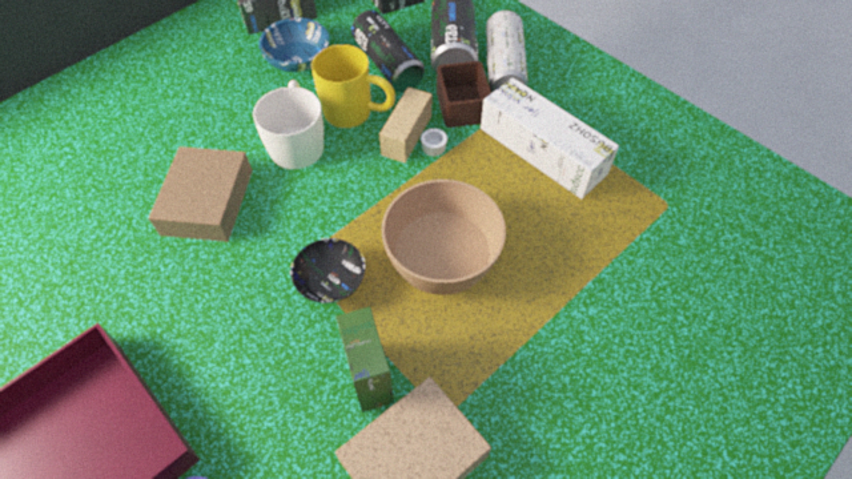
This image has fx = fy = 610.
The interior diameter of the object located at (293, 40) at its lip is 9.3 cm.
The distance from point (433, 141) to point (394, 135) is 6.7 cm.
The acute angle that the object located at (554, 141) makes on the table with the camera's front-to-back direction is 45°.
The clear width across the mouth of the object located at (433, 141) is 2.5 cm.
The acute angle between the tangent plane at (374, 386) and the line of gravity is 0°.
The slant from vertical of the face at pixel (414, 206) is 15°.
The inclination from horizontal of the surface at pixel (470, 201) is 77°.
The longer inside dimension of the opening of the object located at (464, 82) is 6.9 cm.
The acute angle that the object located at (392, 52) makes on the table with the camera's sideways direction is 60°.
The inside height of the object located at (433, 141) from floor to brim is 1.5 cm.
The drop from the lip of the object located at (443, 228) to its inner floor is 4.8 cm.
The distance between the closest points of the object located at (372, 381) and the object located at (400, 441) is 1.2 cm.
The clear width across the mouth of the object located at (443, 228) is 13.3 cm.
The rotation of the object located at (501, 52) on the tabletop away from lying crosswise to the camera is 89°.
